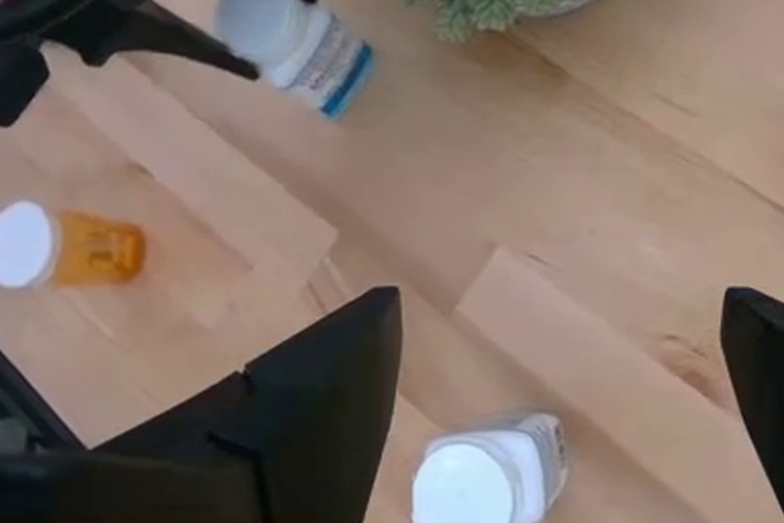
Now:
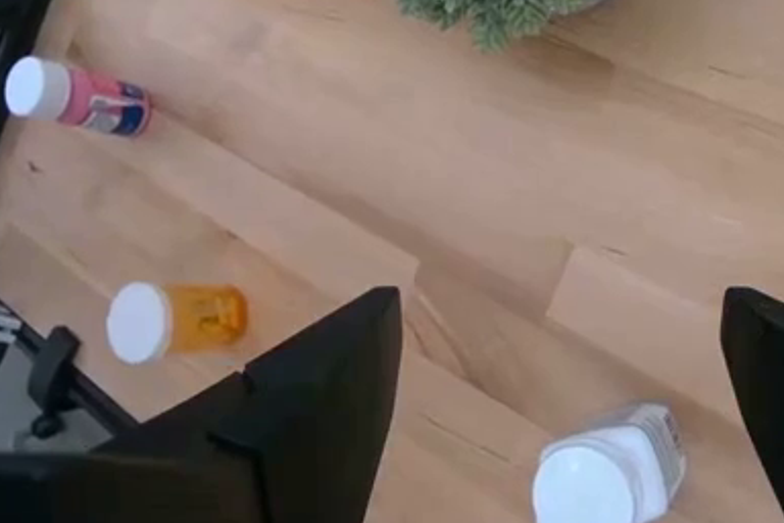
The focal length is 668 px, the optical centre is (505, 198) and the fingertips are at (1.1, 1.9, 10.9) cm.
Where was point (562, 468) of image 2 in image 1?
[447, 464]
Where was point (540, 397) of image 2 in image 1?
[436, 390]
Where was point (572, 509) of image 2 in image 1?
[451, 505]
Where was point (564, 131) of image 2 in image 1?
[508, 132]
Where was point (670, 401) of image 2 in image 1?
[563, 413]
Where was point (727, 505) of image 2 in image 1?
[597, 521]
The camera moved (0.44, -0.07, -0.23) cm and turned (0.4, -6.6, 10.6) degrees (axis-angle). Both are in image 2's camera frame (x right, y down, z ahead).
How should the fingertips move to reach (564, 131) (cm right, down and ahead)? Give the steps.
Match in image 1: (508, 132)
Lens distortion: small
Corrected for the turn = (508, 132) rotated by (-0.4, 6.6, -10.6) degrees = (573, 130)
Parallax in x = 573 − 564 = 9 px, too small to triangulate
Estimated depth ≈ 35.0 cm
Right of the camera = (x − centre x) × depth / focal length = (564 − 505) × 35.0 / 668 = 3.1 cm
Down from the camera = (y − centre y) × depth / focal length = (131 − 198) × 35.0 / 668 = -3.5 cm
From the fingertips = (right, down, depth) − fingertips = (3.1, -3.5, 35.0) − (1.1, 1.9, 10.9) = (2.0, -5.4, 24.1) cm
Would the fingertips close on that exact spot? no
